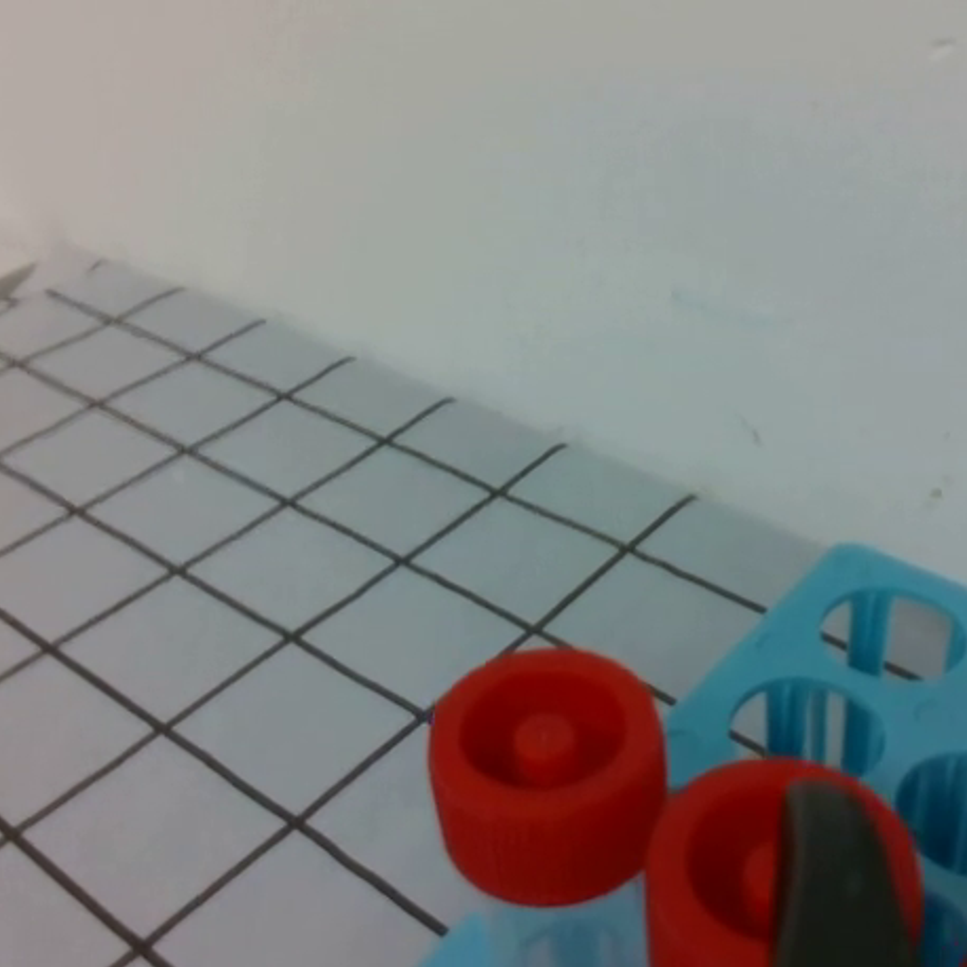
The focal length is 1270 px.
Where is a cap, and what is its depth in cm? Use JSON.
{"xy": [550, 737], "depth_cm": 15.7}
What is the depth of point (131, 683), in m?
0.31
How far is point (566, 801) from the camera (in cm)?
14.9
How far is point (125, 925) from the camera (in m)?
0.26
